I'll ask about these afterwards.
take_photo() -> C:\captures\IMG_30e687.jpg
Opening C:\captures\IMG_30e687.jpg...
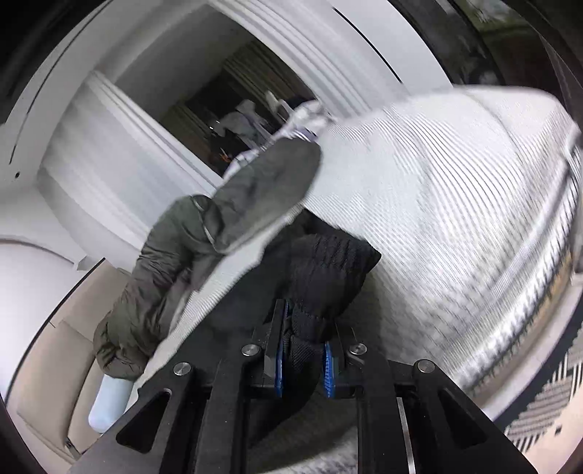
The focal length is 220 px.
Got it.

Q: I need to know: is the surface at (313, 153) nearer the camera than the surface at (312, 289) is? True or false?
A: False
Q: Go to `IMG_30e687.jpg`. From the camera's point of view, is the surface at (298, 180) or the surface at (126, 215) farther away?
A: The surface at (126, 215)
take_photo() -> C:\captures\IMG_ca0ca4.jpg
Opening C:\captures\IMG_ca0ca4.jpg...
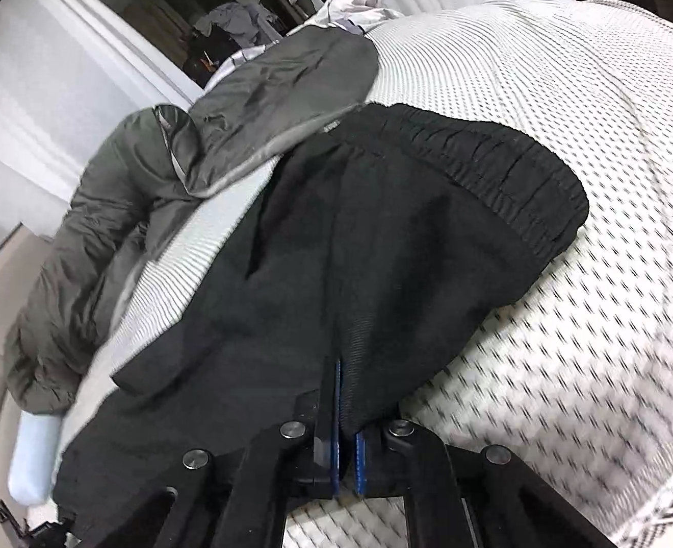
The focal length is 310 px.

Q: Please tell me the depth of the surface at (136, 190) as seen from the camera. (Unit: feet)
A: Roughly 2.2 ft
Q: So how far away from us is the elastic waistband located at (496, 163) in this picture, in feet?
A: Roughly 0.4 ft
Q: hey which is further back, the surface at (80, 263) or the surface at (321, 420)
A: The surface at (80, 263)
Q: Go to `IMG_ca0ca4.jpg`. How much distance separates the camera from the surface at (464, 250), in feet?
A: Roughly 0.4 ft
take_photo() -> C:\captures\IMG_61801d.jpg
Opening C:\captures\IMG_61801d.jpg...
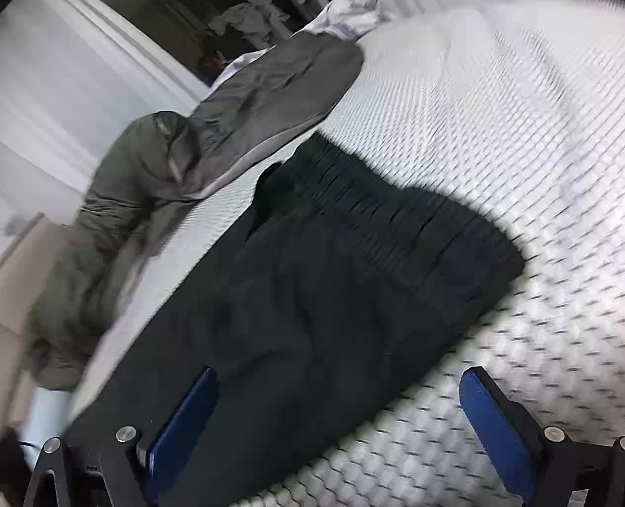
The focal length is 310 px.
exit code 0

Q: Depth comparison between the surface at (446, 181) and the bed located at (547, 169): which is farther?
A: The surface at (446, 181)
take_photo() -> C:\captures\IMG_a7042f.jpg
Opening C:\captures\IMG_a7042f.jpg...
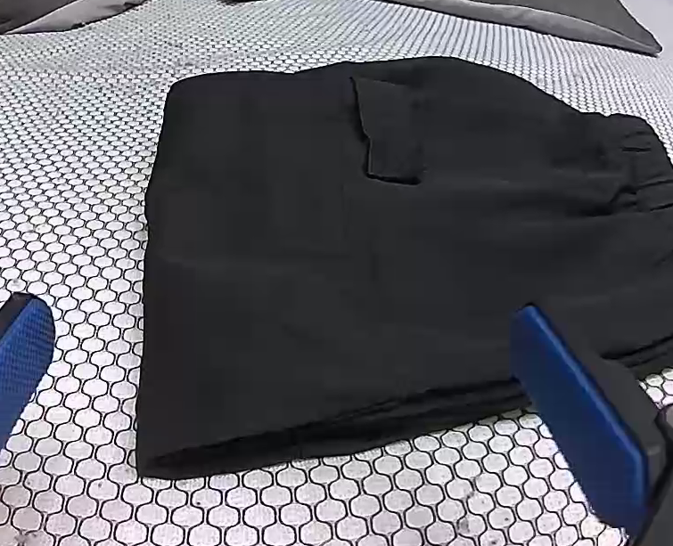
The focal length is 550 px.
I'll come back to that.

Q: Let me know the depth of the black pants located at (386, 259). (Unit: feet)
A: Roughly 0.7 ft
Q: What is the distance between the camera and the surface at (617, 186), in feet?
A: Roughly 0.8 ft
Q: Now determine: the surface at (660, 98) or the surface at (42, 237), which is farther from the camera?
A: The surface at (660, 98)
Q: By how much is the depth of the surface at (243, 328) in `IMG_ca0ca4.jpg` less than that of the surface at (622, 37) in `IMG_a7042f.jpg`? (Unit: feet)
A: 1.2 ft
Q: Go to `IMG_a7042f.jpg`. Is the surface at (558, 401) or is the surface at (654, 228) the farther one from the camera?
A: The surface at (654, 228)
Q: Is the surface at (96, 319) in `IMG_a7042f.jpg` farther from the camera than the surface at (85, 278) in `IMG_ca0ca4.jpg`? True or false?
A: False
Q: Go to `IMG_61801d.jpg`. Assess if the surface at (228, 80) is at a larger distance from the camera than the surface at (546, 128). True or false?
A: True
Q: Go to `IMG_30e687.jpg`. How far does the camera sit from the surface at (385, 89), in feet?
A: Roughly 4.9 ft
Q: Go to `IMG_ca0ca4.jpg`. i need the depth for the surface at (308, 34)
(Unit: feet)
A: Roughly 2.4 ft
